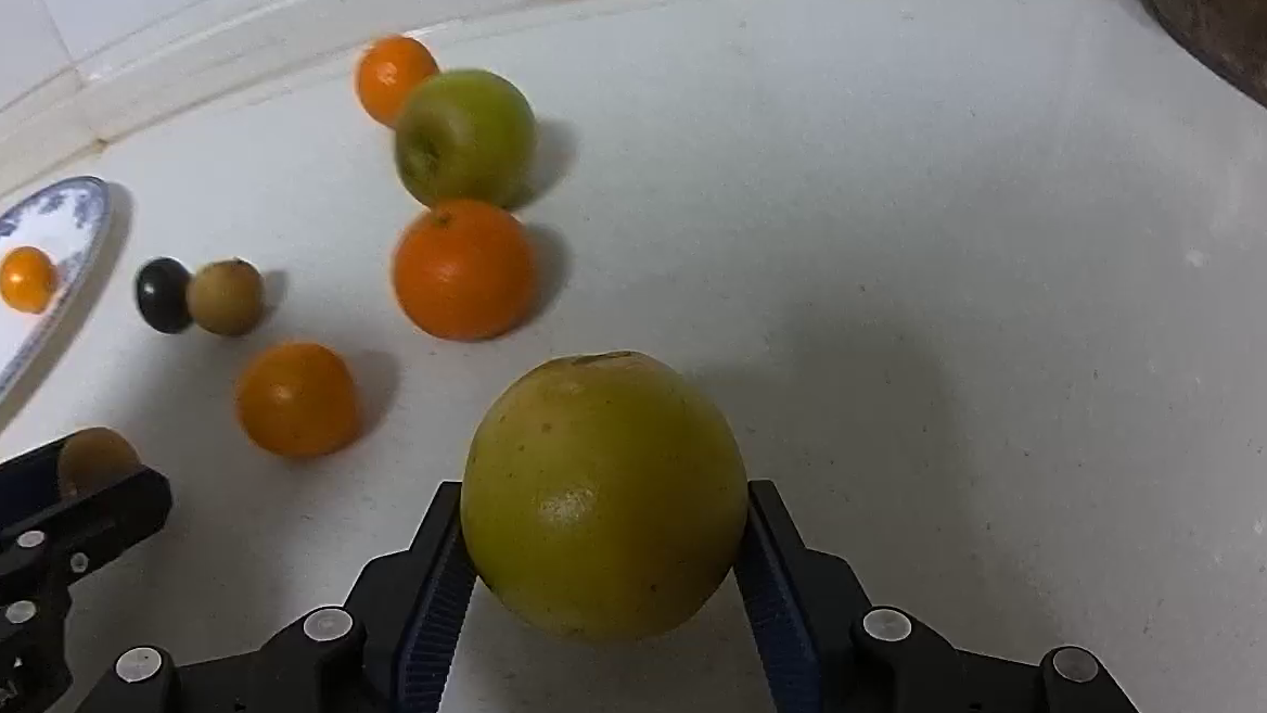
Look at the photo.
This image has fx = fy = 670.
Find the real distance, not the image one, between the green fruit at x=604, y=479 and the orange at x=465, y=263.
(A) 9.8 centimetres
(B) 19.8 centimetres
(C) 4.8 centimetres
(A) 9.8 centimetres
With the gripper opened to 5 centimetres, will the orange at x=465, y=263 fit between the fingers?
(A) No
(B) Yes
(B) Yes
I'm trying to tell which is farther from the camera, the orange at x=465, y=263 or the green fruit at x=604, y=479.
(A) the green fruit
(B) the orange
(B) the orange
Can you estimate how wide the green fruit at x=604, y=479 actually is?
(A) 4.2 centimetres
(B) 1.8 centimetres
(C) 2.8 centimetres
(D) 6.4 centimetres
(A) 4.2 centimetres
